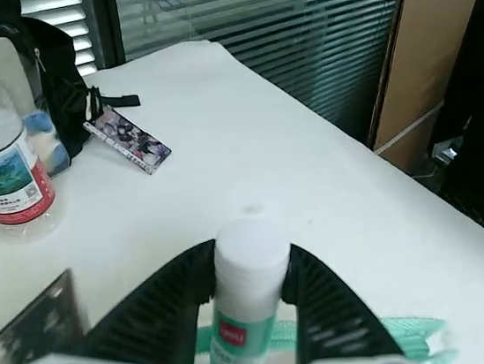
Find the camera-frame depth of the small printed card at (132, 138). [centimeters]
52.0cm.
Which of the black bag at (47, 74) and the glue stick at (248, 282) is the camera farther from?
The black bag.
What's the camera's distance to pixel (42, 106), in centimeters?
43.8cm.
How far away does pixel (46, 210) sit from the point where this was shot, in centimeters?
41.6cm.
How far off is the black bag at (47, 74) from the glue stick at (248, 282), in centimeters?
40.0cm.
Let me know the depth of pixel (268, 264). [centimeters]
11.9cm.
